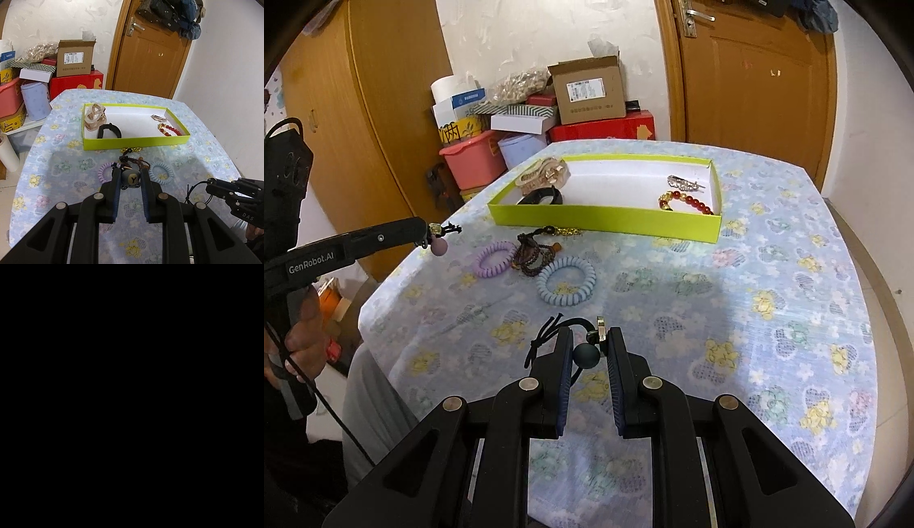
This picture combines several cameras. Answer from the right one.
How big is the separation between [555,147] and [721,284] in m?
0.498

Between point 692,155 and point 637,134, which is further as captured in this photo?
point 637,134

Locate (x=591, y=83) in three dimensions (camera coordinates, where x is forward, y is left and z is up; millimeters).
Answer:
(693, -12, 664)

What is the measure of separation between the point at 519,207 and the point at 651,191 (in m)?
0.170

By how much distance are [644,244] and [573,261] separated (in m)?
0.071

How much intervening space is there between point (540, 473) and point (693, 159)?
0.381 metres

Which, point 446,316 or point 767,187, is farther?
point 767,187

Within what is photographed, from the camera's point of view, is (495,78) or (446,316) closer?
(446,316)

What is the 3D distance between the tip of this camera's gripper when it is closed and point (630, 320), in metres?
0.062

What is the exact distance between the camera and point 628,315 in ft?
0.614

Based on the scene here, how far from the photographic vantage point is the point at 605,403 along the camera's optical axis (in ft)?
0.466

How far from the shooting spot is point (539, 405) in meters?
0.065

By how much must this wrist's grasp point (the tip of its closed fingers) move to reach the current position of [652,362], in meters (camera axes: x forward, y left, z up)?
(0.027, -0.042, -0.024)

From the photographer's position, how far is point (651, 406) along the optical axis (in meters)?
0.065

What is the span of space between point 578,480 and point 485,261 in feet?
0.772

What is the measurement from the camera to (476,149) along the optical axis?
78.7 cm

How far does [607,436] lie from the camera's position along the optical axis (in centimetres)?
12.6

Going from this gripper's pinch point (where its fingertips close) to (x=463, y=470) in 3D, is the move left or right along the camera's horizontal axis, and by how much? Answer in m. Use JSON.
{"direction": "left", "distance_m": 0.033}

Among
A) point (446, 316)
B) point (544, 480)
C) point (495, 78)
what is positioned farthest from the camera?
point (495, 78)

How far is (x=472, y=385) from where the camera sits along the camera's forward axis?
0.528ft

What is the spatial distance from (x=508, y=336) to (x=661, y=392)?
15.2 centimetres

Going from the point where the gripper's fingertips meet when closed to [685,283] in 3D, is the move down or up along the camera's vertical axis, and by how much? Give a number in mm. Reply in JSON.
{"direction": "up", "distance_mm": 28}

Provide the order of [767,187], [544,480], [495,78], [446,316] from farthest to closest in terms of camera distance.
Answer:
[495,78]
[767,187]
[446,316]
[544,480]

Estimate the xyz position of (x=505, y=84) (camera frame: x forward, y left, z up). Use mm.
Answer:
(656, 288, 661)

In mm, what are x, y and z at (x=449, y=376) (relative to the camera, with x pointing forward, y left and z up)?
(168, 112, -84)

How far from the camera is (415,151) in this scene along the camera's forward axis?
2.266 ft

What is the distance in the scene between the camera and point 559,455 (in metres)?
0.120
